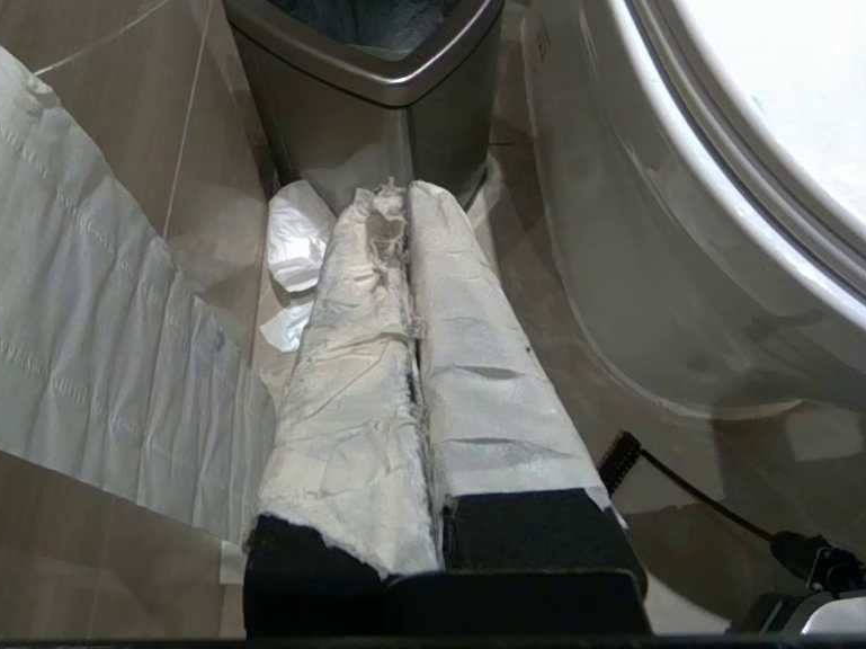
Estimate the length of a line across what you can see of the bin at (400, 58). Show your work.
True span: about 24.2 cm
Opposite edges: (236, 43), (496, 68)
Span in the image = sqrt((496 - 236)^2 + (68 - 43)^2) = 261 px
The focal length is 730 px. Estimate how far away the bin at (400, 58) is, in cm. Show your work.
Distance from the camera = focal length * true span / span in the image = 730 * 24.2 / 261 = 67.7 cm
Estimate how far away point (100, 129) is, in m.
0.465
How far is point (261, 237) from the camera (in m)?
0.870
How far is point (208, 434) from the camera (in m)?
0.350
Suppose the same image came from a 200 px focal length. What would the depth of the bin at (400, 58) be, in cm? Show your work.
Distance from the camera = focal length * true span / span in the image = 200 * 24.2 / 261 = 18.5 cm
